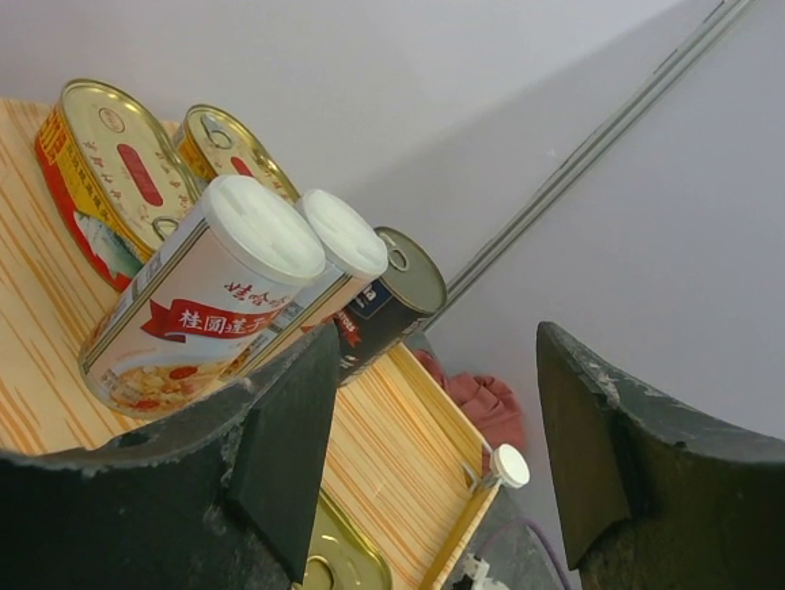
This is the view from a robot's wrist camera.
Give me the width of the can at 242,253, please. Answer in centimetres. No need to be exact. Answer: 6
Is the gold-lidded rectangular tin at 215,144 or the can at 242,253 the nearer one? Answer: can
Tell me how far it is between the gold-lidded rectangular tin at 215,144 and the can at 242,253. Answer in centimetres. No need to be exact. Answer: 22
